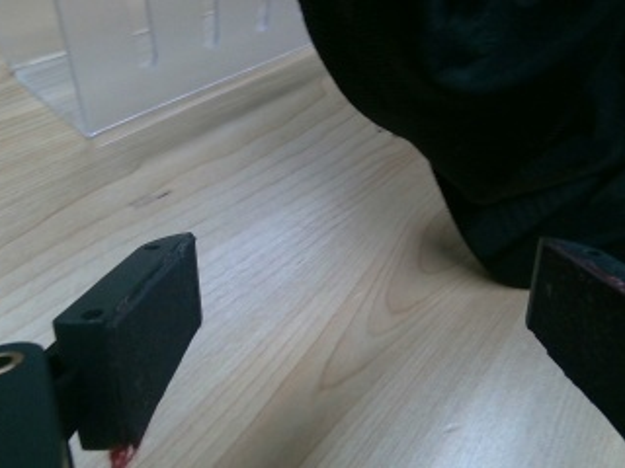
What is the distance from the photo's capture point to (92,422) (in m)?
0.07

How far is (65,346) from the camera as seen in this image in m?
0.06

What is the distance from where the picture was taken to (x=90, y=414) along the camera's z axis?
0.07 m

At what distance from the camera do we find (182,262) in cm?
8.8

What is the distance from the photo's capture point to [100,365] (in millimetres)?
64

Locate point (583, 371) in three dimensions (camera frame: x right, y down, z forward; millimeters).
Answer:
(51, 26, 78)

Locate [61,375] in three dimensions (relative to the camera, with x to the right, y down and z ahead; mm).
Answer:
(-37, 21, 64)

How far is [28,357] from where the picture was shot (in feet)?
0.20

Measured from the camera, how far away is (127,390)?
6.8cm

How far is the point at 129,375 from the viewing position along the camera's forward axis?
0.07m

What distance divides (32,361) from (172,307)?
27mm

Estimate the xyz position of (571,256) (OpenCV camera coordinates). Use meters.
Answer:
(0.051, 0.004, 0.081)

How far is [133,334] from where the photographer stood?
70mm
